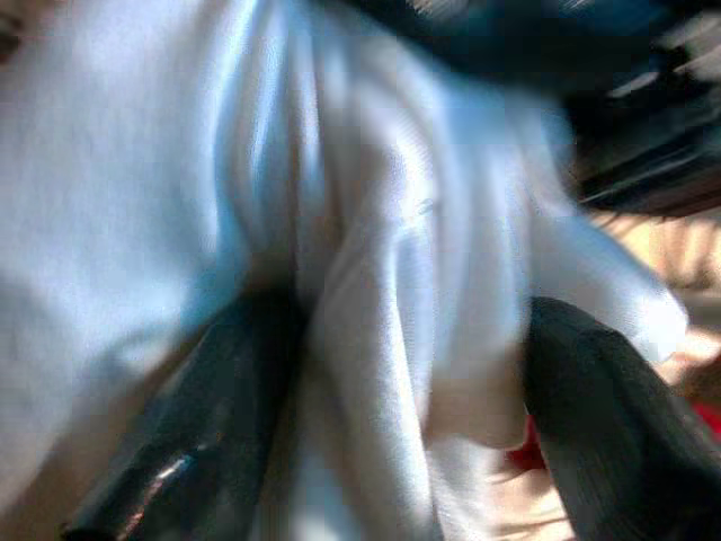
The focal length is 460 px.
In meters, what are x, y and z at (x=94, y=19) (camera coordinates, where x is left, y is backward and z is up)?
(0.044, -0.073, 0.041)

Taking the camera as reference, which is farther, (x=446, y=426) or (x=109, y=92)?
(x=446, y=426)

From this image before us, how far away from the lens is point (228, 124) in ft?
0.26

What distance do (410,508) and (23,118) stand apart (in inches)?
3.32

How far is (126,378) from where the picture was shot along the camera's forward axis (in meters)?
0.08

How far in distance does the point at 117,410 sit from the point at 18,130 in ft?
0.15

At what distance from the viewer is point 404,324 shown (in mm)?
77

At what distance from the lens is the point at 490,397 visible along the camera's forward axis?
90 mm

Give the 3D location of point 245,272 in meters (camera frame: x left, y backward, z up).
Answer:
(0.022, -0.084, 0.000)

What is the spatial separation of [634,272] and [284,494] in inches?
3.25

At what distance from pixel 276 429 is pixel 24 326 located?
4.4cm

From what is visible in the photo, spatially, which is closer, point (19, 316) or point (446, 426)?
point (19, 316)

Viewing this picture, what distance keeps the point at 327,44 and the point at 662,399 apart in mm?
81

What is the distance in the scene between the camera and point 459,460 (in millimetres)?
106

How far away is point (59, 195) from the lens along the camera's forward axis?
76mm

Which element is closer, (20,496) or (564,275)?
(20,496)

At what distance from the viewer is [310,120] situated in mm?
80

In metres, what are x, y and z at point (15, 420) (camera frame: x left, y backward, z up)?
(0.055, -0.071, -0.023)

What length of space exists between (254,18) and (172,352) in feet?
0.21

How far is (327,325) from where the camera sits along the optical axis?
7.7cm

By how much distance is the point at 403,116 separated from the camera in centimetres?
8.4
